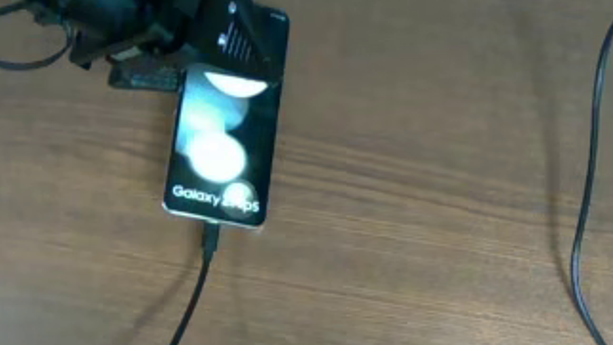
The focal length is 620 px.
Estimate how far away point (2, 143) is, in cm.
43.9
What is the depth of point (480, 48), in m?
0.471
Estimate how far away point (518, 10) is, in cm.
48.0
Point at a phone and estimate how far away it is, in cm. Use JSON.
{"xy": [221, 153], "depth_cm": 43.9}
